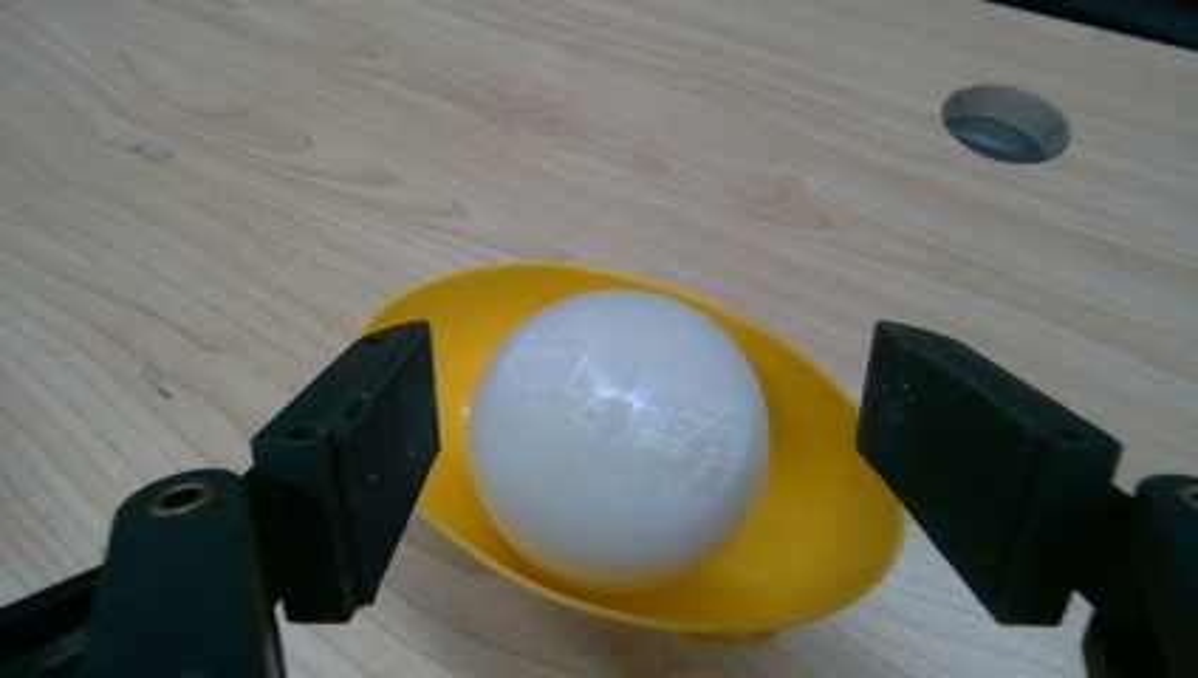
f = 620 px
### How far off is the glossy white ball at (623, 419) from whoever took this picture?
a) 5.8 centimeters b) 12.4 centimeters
b

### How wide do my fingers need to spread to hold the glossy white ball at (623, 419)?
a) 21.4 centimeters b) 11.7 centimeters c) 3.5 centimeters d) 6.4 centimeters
d

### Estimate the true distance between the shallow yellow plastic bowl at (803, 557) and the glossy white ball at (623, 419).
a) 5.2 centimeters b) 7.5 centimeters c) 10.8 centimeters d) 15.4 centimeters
a

